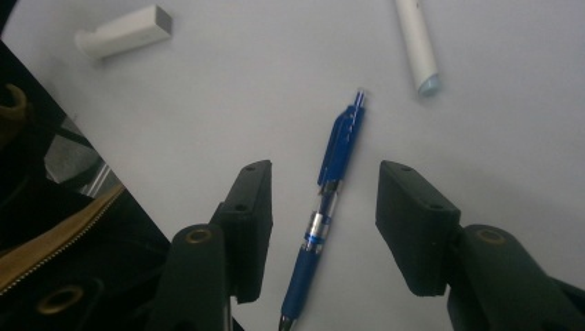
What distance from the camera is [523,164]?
0.469 ft

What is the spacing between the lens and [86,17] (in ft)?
1.006

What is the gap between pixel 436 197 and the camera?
0.075 metres

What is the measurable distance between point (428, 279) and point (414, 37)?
136 mm

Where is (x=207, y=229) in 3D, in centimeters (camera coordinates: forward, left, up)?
(7.2, 2.0, -1.5)

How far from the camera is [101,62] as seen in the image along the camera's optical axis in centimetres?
28.5

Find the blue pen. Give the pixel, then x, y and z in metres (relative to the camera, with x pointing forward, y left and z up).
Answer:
(326, 207), at (0.173, -0.019, -0.024)

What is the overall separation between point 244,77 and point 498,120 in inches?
6.24

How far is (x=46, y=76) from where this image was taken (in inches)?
12.50

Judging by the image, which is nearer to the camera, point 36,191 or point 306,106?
point 306,106

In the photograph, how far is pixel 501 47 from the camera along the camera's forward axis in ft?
0.508

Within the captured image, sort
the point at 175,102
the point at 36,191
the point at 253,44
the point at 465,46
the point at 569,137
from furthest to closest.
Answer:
1. the point at 36,191
2. the point at 175,102
3. the point at 253,44
4. the point at 465,46
5. the point at 569,137

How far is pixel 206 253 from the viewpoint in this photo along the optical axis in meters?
0.064

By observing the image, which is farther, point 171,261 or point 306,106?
point 306,106

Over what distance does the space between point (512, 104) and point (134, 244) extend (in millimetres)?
269

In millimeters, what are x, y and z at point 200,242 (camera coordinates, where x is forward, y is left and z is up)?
(67, 21, -17)

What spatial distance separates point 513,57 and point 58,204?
409mm

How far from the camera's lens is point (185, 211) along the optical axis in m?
0.218
